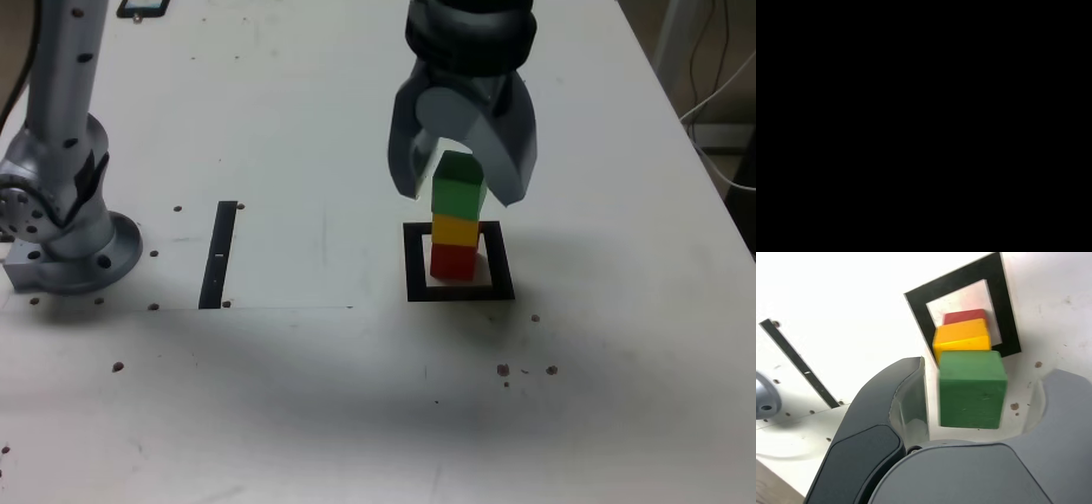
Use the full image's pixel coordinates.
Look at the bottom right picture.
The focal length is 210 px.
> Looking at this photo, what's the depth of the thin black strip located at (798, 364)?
287 millimeters
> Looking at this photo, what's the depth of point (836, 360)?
273 millimeters
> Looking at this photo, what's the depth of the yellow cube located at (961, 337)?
152 millimeters
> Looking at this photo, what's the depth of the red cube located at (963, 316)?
206 millimeters
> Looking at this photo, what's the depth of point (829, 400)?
316 millimeters
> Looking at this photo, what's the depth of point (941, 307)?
215 millimeters
